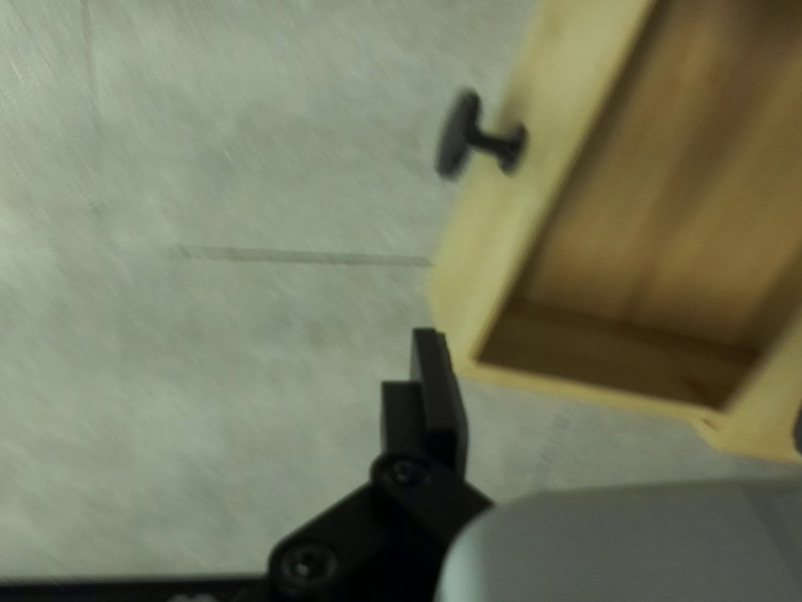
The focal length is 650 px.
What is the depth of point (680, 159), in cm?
26.7
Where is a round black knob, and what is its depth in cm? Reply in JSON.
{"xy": [462, 139], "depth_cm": 22.4}
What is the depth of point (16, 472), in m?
0.453
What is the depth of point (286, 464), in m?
0.475
